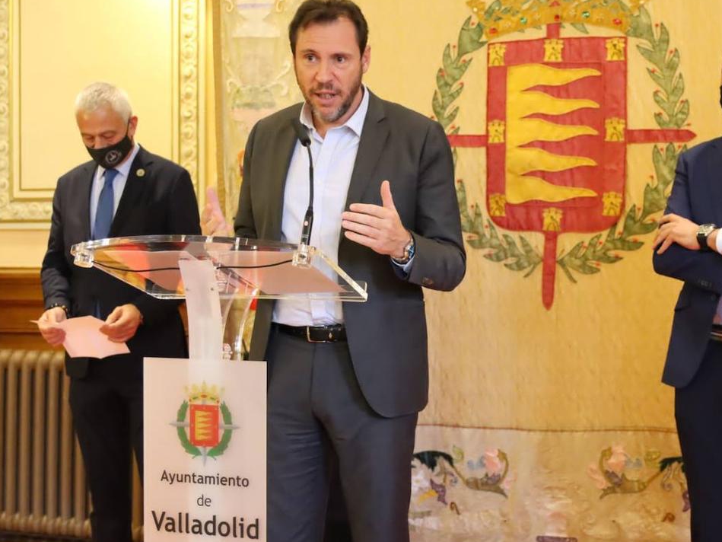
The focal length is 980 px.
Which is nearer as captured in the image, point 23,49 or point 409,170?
point 409,170

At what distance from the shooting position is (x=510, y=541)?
3.75 meters

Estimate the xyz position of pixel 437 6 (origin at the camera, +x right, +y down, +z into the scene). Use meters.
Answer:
(0.30, -1.02, 3.81)

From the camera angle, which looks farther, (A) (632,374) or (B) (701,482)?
(A) (632,374)

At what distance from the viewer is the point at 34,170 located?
4532 millimetres

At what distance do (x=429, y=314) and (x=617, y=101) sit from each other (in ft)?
3.53

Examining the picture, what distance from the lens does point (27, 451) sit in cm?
435

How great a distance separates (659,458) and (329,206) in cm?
187

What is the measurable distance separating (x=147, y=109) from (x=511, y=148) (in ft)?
5.35

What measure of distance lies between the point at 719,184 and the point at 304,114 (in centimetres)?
118

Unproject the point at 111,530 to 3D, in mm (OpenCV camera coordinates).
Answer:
(-833, 865, 3319)

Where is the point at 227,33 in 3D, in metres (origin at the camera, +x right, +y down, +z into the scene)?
(-0.54, -0.96, 3.98)

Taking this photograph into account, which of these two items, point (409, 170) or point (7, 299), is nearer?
point (409, 170)

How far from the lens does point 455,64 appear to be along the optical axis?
378cm

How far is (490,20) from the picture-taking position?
374 cm

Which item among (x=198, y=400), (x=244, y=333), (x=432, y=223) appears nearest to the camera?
(x=198, y=400)

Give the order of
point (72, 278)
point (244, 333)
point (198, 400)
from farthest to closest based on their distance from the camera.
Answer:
point (244, 333) > point (72, 278) > point (198, 400)

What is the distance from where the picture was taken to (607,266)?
3.64 meters

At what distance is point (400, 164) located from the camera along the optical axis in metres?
2.44

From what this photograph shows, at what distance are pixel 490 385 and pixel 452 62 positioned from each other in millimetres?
1251

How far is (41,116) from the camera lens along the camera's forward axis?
4519 millimetres

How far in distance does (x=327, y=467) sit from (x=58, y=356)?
7.19 ft

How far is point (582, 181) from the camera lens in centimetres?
365
